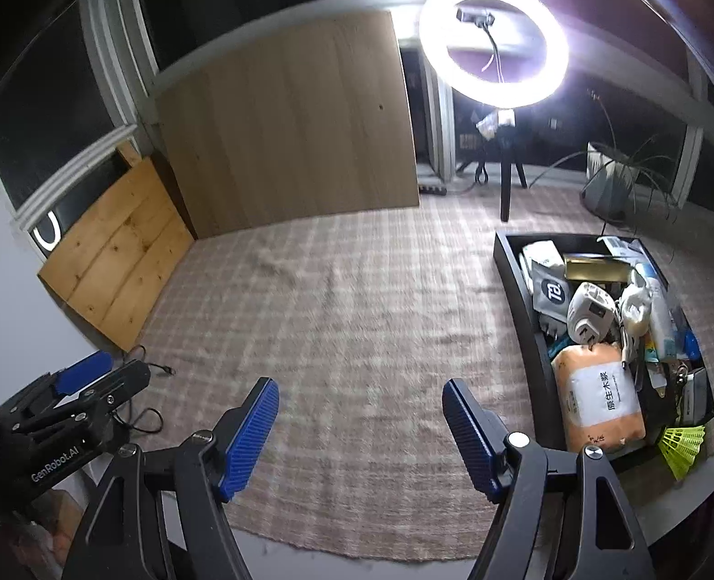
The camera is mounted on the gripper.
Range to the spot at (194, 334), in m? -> 0.418
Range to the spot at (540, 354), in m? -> 0.244
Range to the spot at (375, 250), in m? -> 0.468
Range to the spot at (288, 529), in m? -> 0.203
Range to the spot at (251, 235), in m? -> 0.578
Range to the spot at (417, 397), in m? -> 0.292
